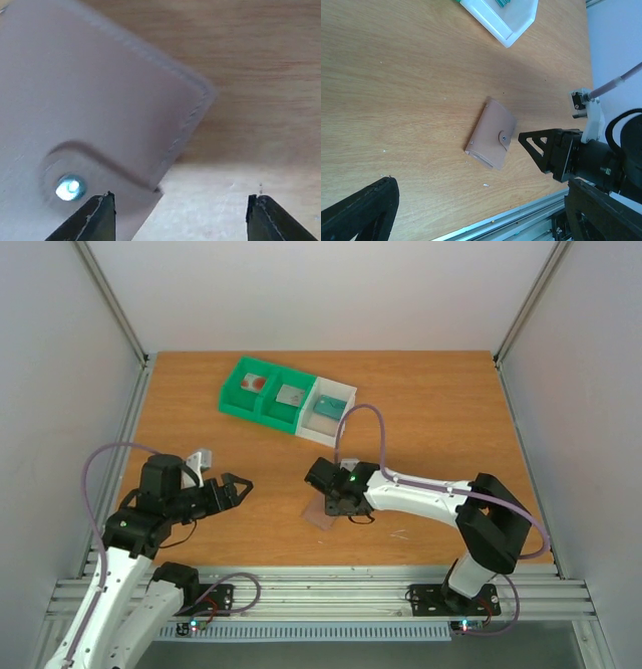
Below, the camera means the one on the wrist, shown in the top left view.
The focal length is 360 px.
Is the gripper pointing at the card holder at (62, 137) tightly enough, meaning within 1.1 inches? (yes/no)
No.

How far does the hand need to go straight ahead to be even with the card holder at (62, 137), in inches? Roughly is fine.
1 inch.

